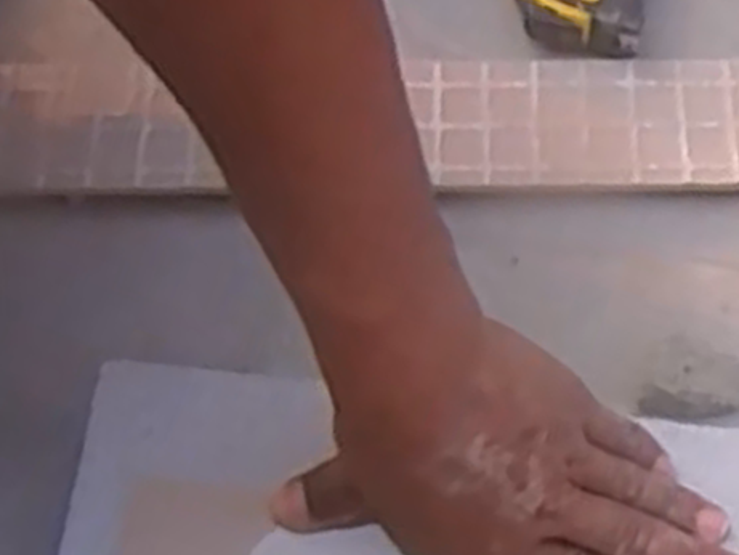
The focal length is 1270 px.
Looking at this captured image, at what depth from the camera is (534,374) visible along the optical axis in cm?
44.5

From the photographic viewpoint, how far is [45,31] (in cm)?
69.0

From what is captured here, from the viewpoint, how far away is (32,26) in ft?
2.262

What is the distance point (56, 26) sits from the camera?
2.269ft

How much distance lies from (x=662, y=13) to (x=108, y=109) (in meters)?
0.289

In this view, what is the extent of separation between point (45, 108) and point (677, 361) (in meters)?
0.337

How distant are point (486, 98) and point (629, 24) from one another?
0.259 ft

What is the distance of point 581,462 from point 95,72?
349 mm

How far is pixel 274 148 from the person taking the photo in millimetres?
343

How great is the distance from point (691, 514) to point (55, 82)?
1.282ft

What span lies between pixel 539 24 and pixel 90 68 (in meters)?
0.233

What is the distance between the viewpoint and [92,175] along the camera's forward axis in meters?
0.633

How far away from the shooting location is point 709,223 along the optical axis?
60.8 centimetres

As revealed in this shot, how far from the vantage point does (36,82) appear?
0.665 metres

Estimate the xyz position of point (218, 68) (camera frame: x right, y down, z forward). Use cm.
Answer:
(-3.8, -5.4, 33.4)

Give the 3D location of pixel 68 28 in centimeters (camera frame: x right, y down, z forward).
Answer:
(-15.8, -13.1, 69.3)

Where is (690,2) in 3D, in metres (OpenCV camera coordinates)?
(0.168, -0.144, 0.657)

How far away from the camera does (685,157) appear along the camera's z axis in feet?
2.021
